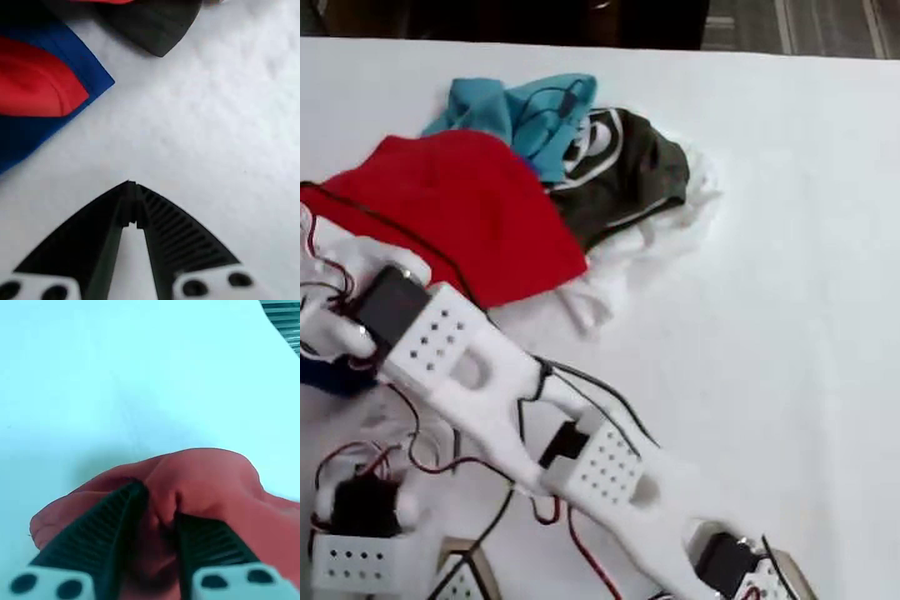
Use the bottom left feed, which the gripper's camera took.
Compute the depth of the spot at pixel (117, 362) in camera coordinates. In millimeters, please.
~373 mm.
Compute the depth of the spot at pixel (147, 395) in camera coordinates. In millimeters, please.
~355 mm.
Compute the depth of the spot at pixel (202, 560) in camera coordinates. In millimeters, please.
~85 mm.
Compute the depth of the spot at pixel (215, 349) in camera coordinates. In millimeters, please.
~422 mm.
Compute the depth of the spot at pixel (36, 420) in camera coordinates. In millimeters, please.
~311 mm.
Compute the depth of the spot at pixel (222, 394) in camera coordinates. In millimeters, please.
~377 mm.
